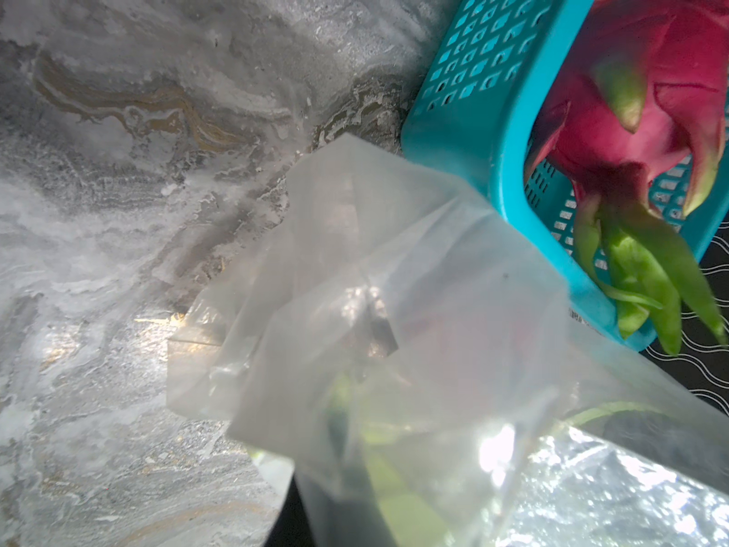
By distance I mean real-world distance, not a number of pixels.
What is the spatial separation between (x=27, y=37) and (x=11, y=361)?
0.417 ft

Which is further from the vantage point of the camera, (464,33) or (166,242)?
(464,33)

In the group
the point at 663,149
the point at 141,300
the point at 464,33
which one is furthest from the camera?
the point at 663,149

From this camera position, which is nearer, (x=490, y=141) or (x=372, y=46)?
(x=490, y=141)

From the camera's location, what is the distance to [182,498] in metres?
0.192

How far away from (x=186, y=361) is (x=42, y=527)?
0.351 feet

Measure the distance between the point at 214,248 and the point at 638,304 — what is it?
0.238 meters

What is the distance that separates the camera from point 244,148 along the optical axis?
15.2cm

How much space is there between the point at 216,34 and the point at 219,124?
0.119 ft

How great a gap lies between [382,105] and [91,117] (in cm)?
15.0

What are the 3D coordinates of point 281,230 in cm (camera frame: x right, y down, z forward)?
(-4.8, -2.4, 17.1)

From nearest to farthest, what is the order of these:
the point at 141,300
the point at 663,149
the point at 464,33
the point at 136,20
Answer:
the point at 136,20 < the point at 141,300 < the point at 464,33 < the point at 663,149

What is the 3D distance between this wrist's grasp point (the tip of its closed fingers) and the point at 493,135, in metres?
0.107

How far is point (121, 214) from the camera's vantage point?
5.14 inches

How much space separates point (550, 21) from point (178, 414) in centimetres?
24.1

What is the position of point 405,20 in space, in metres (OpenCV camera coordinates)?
(0.024, -0.142, 0.179)

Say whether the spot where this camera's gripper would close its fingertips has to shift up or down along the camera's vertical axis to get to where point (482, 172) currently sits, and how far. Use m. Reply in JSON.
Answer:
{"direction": "up", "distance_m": 0.083}

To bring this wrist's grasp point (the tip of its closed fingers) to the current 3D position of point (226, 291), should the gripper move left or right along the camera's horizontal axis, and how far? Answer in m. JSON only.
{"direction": "left", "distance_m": 0.069}

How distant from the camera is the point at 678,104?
178 millimetres

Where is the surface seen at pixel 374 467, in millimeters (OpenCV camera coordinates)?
(3, 61, 106)

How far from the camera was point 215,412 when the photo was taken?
184mm

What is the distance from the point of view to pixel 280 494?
0.234 meters

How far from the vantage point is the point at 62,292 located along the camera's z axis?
0.416 ft

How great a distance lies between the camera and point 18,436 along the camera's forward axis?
13.4cm

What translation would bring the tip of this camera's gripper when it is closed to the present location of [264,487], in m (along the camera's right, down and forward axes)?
(-0.066, 0.103, 0.131)

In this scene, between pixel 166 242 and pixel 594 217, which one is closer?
pixel 166 242

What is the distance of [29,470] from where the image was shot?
0.461ft
